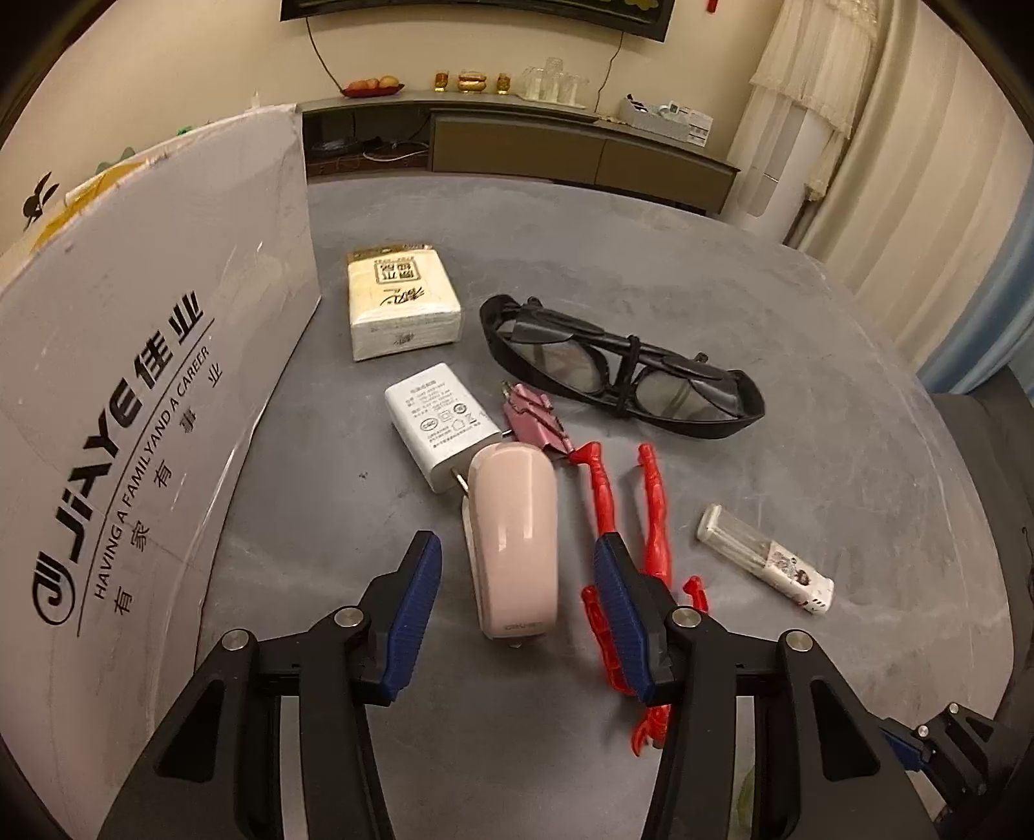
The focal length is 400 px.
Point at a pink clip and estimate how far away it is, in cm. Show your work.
Pixel: (533, 419)
Endpoints: (513, 384), (549, 452)
Size in the image = √((549 − 513)² + (452 − 384)²) = 77 px
Actual size ≈ 3.3 cm
Distance = focal length × actual size / size in the image = 400 × 3.3 / 77 = 17.1 cm
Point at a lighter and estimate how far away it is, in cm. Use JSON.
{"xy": [766, 559], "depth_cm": 14.2}
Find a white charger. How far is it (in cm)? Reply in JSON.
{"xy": [437, 419], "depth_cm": 14.4}
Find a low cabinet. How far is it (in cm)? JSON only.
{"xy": [582, 148], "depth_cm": 107.7}
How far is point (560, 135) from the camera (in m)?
1.03
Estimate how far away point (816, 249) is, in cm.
127.3
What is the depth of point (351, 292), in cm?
17.8
